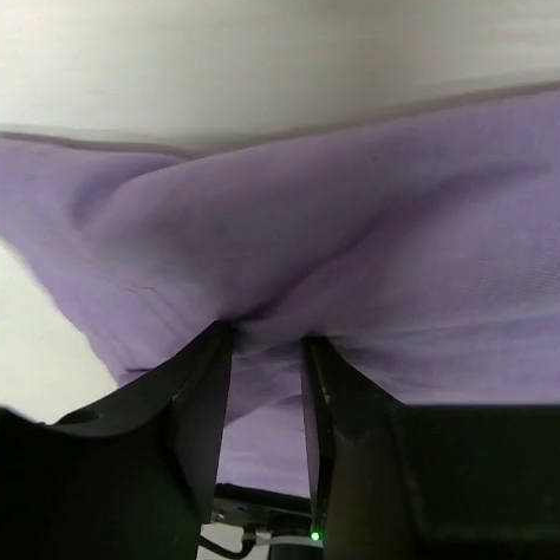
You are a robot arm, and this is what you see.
Should the TCP slide left or right to align with the purple t-shirt at pixel [443, 230]? If something is missing from the image, reply "None".

Right.

